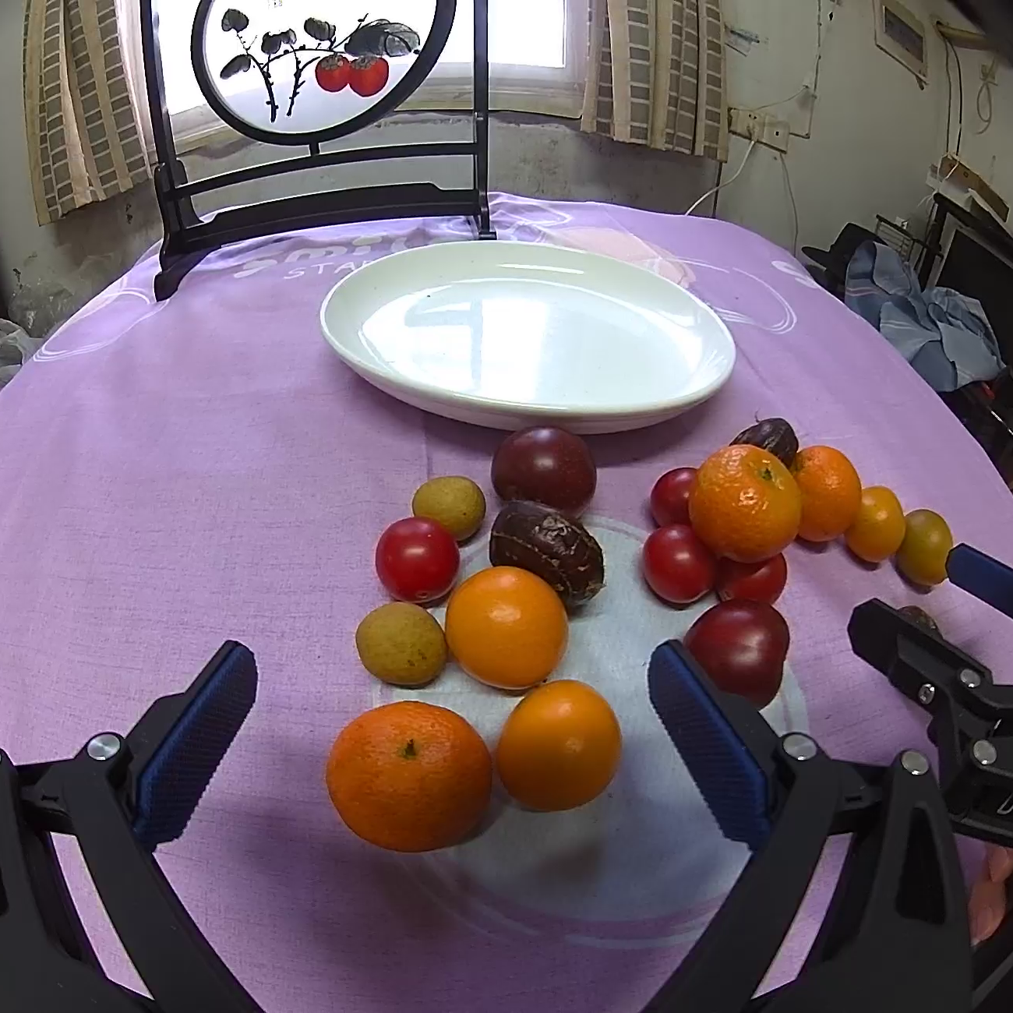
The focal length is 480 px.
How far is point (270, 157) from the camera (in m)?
0.813
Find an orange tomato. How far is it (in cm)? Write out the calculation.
Location: (503, 617)
Edge pixels: (463, 583), (551, 671)
Apparent size = √((551 − 463)² + (671 − 583)²) = 124 px
Actual size ≈ 3.8 cm
Distance = focal length × actual size / apparent size = 480 × 3.8 / 124 = 14.7 cm
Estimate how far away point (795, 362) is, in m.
0.286
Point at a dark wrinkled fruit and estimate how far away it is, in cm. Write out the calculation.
Location: (538, 539)
Edge pixels: (495, 521), (603, 580)
Apparent size = √((603 − 495)² + (580 − 521)²) = 123 px
Actual size ≈ 4.1 cm
Distance = focal length × actual size / apparent size = 480 × 4.1 / 123 = 16.0 cm
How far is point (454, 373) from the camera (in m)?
0.261
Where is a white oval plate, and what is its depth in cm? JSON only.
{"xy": [503, 336], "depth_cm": 29.1}
